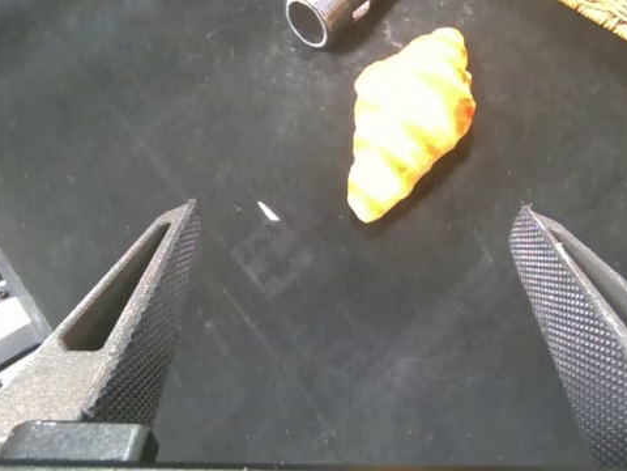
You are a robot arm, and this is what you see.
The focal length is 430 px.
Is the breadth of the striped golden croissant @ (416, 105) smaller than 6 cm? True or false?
False
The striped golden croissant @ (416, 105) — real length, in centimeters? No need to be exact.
Roughly 12 cm
